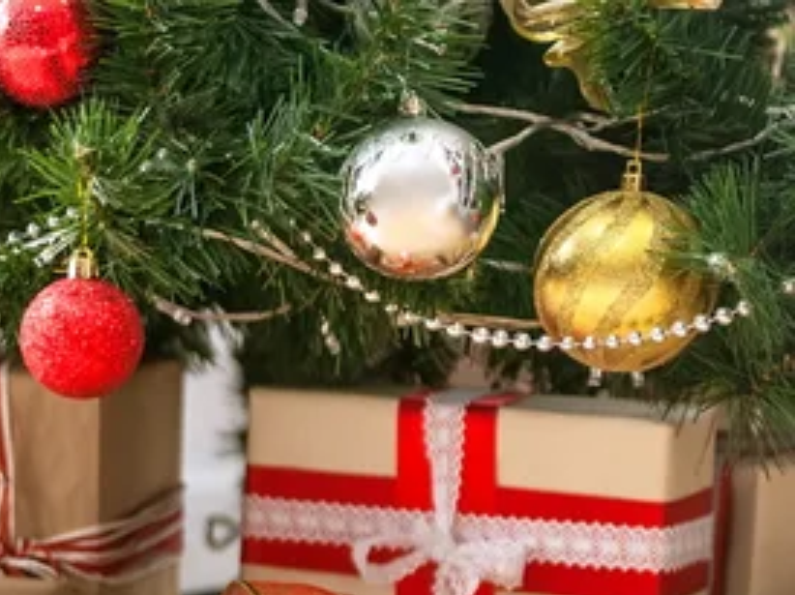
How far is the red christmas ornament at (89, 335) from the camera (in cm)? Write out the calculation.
Opposite edges: (38, 292), (126, 382)
Real size ~ 5.2 cm
Apparent size = sqrt((126 - 38)**2 + (382 - 292)**2) = 126 px
Focal length ~ 5230 px
Depth = focal length * real size / apparent size = 5230 * 5.2 / 126 = 215.8 cm
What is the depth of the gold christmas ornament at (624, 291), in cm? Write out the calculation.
Opposite edges: (622, 187), (623, 373)
Real size ~ 7.7 cm
Apparent size = sqrt((623 - 622)**2 + (373 - 187)**2) = 186 px
Depth = focal length * real size / apparent size = 5230 * 7.7 / 186 = 216.5 cm
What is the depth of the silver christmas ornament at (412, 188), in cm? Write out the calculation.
Opposite edges: (419, 114), (419, 282)
Real size ~ 6.8 cm
Apparent size = 282 - 114 = 168 px
Depth = focal length * real size / apparent size = 5230 * 6.8 / 168 = 211.7 cm
